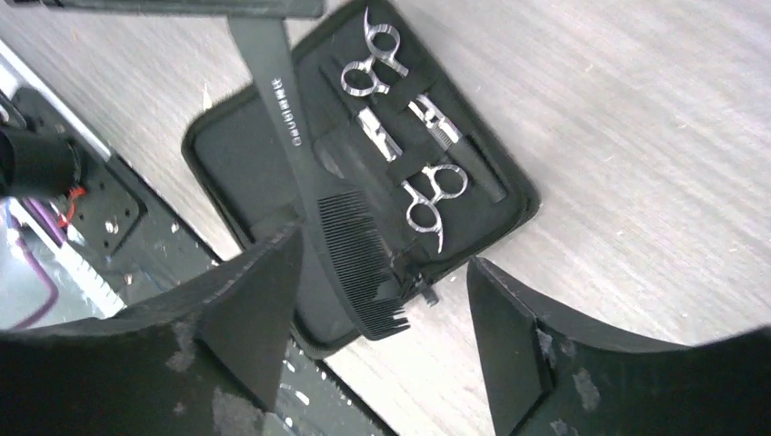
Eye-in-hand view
**What is the distance between the camera and the case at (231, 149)? A rough figure will do.**
Maybe 13 inches.

**How much left-right adjustment before the fingers are lined up with the case? A rough figure will do.**
5 inches to the left, roughly.

